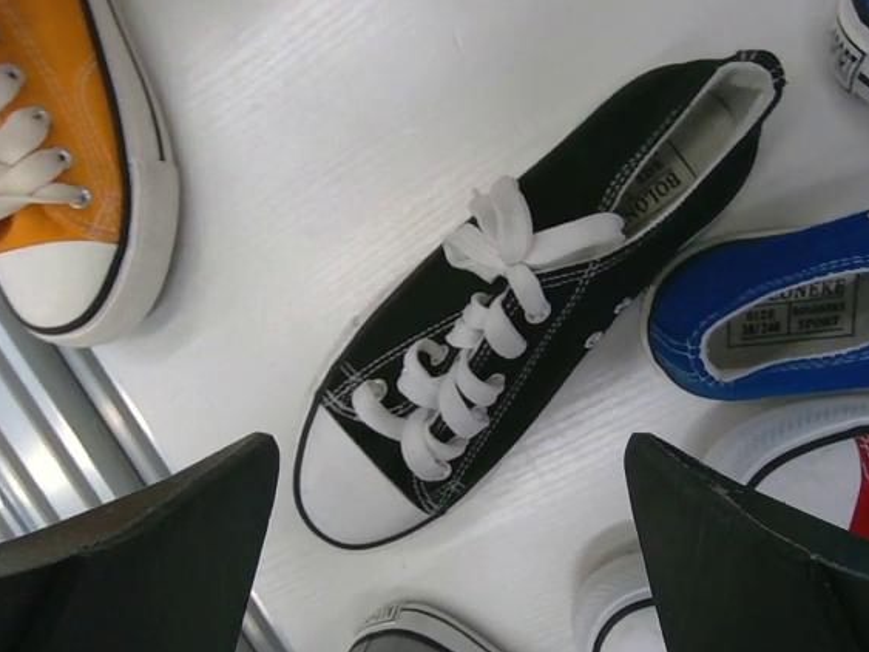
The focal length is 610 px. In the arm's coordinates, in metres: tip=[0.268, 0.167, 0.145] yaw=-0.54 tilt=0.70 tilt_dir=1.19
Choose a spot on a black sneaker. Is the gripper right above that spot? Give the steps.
Black sneaker: pixel (431, 388)
Where the gripper would land: (474, 389)
Offset right in the image ≈ -0.018 m
Offset up in the image ≈ -0.004 m
Image right, in the arm's axes = (cos(yaw), sin(yaw)) = (cos(-0.54), sin(-0.54)) = (0.858, -0.514)
Image up, in the arm's axes = (-sin(yaw), cos(yaw)) = (0.514, 0.858)
Move = offset right * image right + offset up * image up = -0.018 * (0.858, -0.514) + (-0.004) * (0.514, 0.858) = (-0.017, 0.006) m
Goal = tip + move = (0.268, 0.167) + (-0.017, 0.006) = (0.251, 0.173) m
Length of the move = sqrt((-0.017)^2 + 0.006^2) = 0.018 m
Lined up (within 0.02 m)? 0.018 < 0.02, so yes
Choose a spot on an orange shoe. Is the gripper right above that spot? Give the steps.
Orange shoe: pixel (74, 187)
Where the gripper would land: (474, 389)
Offset right in the image ≈ -0.175 m
Offset up in the image ≈ 0.072 m
Image right, in the arm's axes = (cos(yaw), sin(yaw)) = (cos(-0.54), sin(-0.54)) = (0.858, -0.514)
Image up, in the arm's axes = (-sin(yaw), cos(yaw)) = (0.514, 0.858)
Move = offset right * image right + offset up * image up = -0.175 * (0.858, -0.514) + 0.072 * (0.514, 0.858) = (-0.113, 0.152) m
Goal = tip + move = (0.268, 0.167) + (-0.113, 0.152) = (0.155, 0.319) m
Length of the move = sqrt((-0.113)^2 + 0.152^2) = 0.189 m
Lined up (within 0.02 m)? 0.189 >= 0.02, so no
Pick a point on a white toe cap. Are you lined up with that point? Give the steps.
White toe cap: pixel (352, 505)
Where the gripper would land: (474, 389)
Offset right in the image ≈ -0.055 m
Offset up in the image ≈ -0.061 m
Image right, in the arm's axes = (cos(yaw), sin(yaw)) = (cos(-0.54), sin(-0.54)) = (0.858, -0.514)
Image up, in the arm's axes = (-sin(yaw), cos(yaw)) = (0.514, 0.858)
Move = offset right * image right + offset up * image up = -0.055 * (0.858, -0.514) + (-0.061) * (0.514, 0.858) = (-0.079, -0.024) m
Goal = tip + move = (0.268, 0.167) + (-0.079, -0.024) = (0.189, 0.143) m
Length of the move = sqrt((-0.079)^2 + (-0.024)^2) = 0.083 m
Lined up (within 0.02 m)? 0.083 >= 0.02, so no
